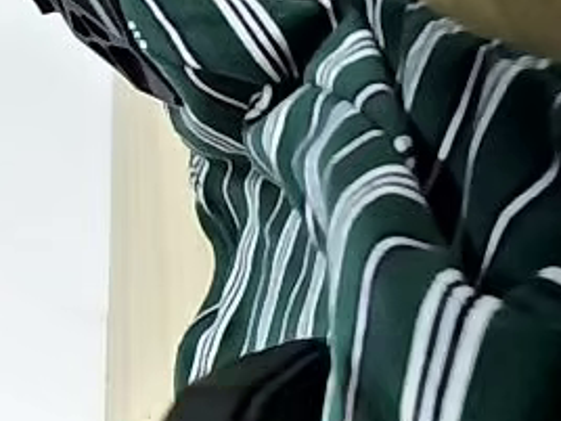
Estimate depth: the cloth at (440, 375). Roughly 3.4 inches.
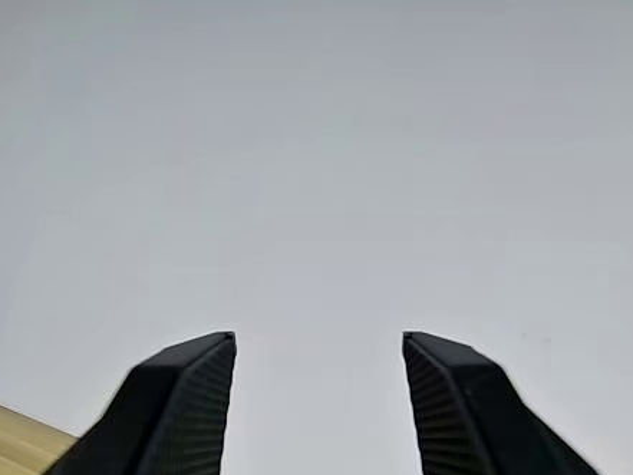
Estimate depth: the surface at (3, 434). Roughly 30.5 inches.
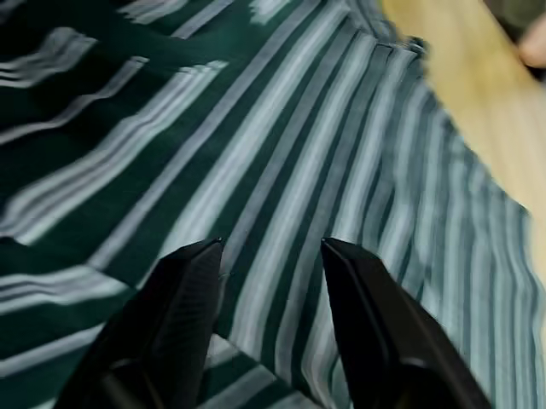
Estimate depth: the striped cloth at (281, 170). Roughly 6.1 inches.
